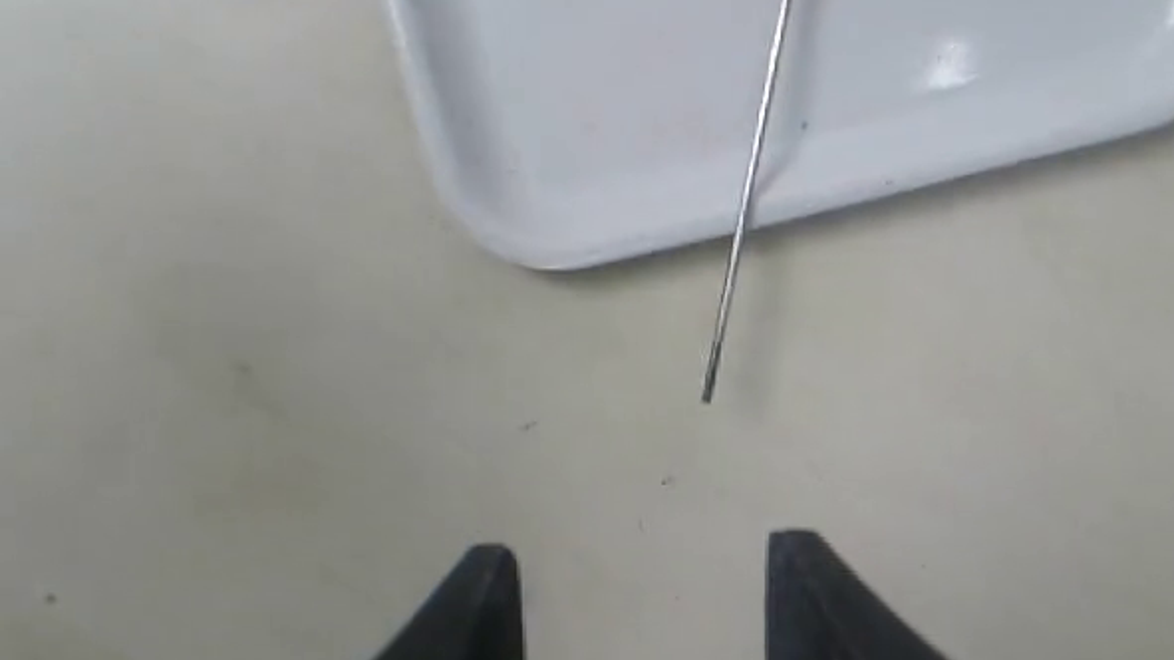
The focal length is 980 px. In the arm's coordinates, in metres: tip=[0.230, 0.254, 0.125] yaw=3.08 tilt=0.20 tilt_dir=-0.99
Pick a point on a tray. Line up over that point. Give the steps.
Tray: at (585, 50)
Going straight down, the gripper lands at: (693, 383)
Gap right in the picture ~ -0.029 m
Gap up in the picture ~ 0.081 m
Picture right, in the arm's axes = (cos(yaw), sin(yaw)) = (cos(3.08), sin(3.08)) = (-0.998, 0.062)
Picture up, in the arm's axes = (-sin(yaw), cos(yaw)) = (-0.062, -0.998)
Move = gap right * picture right + gap up * picture up = -0.029 * (-0.998, 0.062) + 0.081 * (-0.062, -0.998) = (0.024, -0.083) m
New position = tip + move = (0.230, 0.254) + (0.024, -0.083) = (0.254, 0.171) m
Distance to move = sqrt(0.024**2 + (-0.083)**2) = 0.086 m
Lined up before moving (within 0.02 m)? 0.086 >= 0.02, so no
